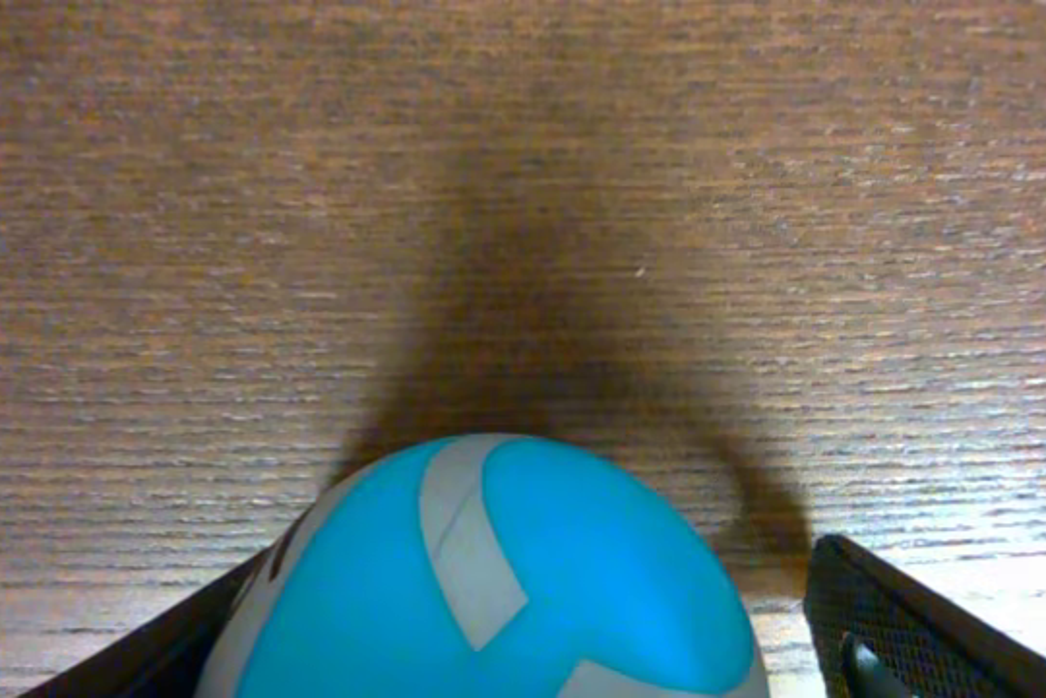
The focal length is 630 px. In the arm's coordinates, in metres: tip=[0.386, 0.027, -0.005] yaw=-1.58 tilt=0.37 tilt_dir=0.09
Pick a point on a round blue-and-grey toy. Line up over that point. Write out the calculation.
Round blue-and-grey toy: at (489, 571)
Where the gripper would land: (558, 573)
Offset right in the picture: about -0.006 m
Offset up in the picture: about 0.012 m
Picture right, in the arm's axes = (cos(yaw), sin(yaw)) = (cos(-1.58), sin(-1.58)) = (-0.009, -1.000)
Picture up, in the arm's axes = (-sin(yaw), cos(yaw)) = (1.000, -0.009)
Move = offset right * picture right + offset up * picture up = -0.006 * (-0.009, -1.000) + 0.012 * (1.000, -0.009) = (0.012, 0.006) m
New position = tip + move = (0.386, 0.027) + (0.012, 0.006) = (0.398, 0.033) m
Distance to move = sqrt(0.012^2 + 0.006^2) = 0.013 m
Lined up already (within 0.02 m)? 0.013 < 0.02, so yes
